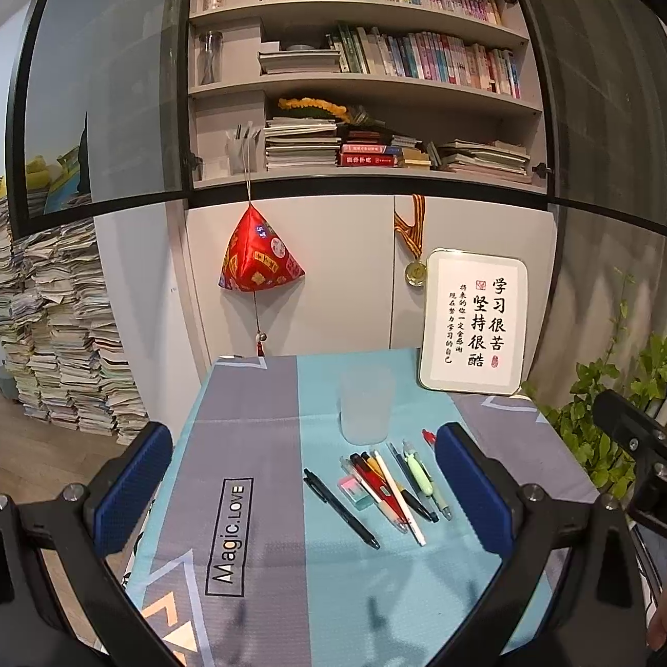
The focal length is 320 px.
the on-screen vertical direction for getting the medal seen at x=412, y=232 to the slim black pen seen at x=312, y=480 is down
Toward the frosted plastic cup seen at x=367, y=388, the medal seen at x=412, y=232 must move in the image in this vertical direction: down.
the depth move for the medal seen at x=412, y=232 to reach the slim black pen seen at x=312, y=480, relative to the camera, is closer
